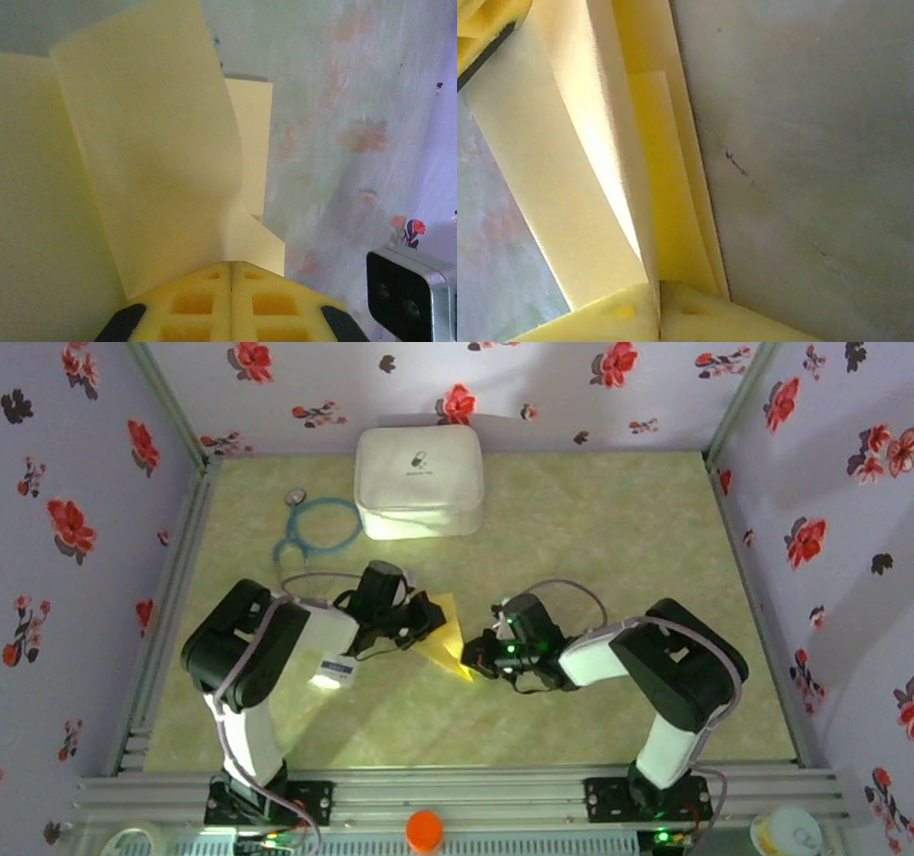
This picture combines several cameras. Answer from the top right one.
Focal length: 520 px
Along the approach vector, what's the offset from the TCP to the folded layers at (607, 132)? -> approximately 13 millimetres
